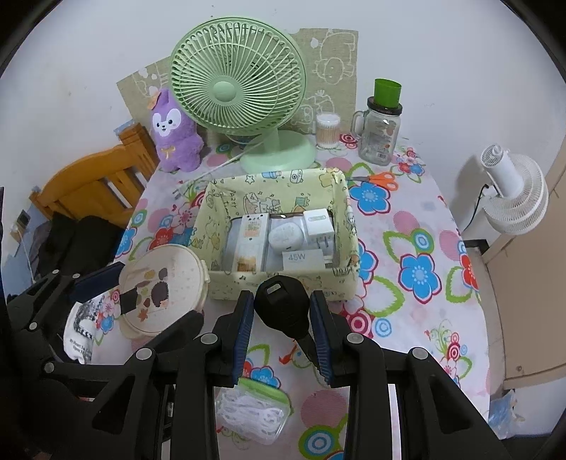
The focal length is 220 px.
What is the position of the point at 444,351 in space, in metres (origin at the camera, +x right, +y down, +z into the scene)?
(0.235, 0.157, 0.218)

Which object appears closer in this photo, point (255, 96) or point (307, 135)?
point (255, 96)

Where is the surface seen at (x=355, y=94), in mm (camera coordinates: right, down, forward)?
(178, -355, 414)

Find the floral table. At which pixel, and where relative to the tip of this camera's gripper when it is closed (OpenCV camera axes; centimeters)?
[417,244], offset (22.8, -3.2, 18.6)

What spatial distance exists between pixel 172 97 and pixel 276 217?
15.07 inches

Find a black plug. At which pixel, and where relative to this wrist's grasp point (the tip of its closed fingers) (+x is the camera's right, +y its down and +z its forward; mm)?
(281, 306), offset (-1, 0, -11)

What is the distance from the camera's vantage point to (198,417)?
0.042 metres

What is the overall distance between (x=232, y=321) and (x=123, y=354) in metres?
0.345

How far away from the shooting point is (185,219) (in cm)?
40.2

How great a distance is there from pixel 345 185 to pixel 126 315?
0.898 feet

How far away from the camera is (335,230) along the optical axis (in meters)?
0.310

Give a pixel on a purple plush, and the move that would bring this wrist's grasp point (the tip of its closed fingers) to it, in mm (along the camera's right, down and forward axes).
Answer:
(175, 133), offset (-243, -285, 281)

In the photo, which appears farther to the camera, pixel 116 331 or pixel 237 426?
pixel 116 331

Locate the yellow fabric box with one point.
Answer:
(336, 286)

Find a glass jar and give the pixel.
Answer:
(380, 136)

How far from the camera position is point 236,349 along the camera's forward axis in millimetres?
75

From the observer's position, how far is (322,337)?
0.082 metres

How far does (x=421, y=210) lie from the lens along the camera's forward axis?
13.81 inches

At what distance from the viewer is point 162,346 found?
0.288 feet

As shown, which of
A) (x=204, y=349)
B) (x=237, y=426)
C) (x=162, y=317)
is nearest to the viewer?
(x=204, y=349)

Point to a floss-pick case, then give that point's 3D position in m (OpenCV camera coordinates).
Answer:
[253,410], at (-0.033, 0.198, 0.197)

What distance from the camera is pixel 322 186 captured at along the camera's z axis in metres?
0.304

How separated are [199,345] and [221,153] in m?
0.533
